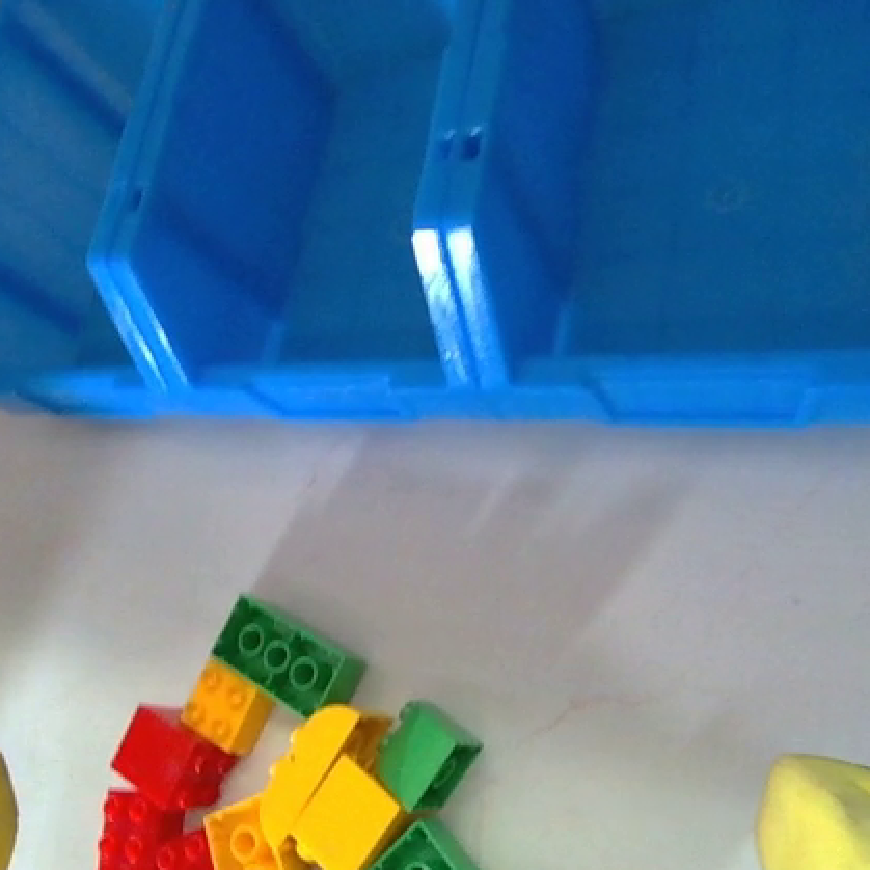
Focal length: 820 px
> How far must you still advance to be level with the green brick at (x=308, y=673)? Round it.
roughly 8 in
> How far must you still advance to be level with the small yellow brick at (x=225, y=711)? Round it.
roughly 8 in
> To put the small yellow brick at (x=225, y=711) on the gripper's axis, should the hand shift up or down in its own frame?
down
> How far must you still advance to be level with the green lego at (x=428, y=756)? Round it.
roughly 6 in
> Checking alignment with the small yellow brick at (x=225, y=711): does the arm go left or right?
left
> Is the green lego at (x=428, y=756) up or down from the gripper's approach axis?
down
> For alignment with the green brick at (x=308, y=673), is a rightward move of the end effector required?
nope
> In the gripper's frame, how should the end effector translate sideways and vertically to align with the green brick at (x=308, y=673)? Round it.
left by 1 in, down by 6 in
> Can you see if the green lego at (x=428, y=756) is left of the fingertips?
nope
